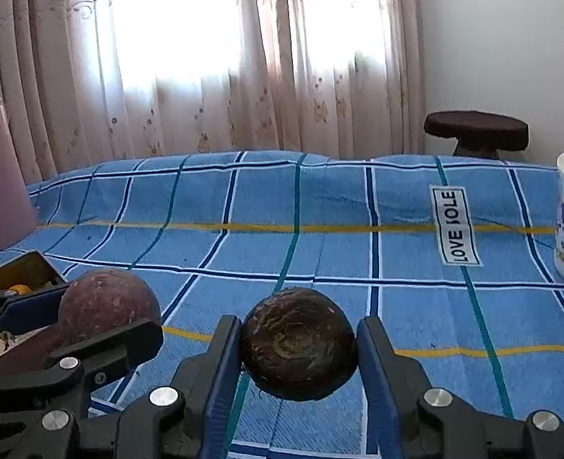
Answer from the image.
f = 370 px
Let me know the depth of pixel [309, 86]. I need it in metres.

1.617

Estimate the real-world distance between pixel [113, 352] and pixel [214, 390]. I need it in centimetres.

6.3

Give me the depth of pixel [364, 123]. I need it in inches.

77.8

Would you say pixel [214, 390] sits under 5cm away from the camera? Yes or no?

no

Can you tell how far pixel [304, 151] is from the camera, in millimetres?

1674

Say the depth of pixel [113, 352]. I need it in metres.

0.123

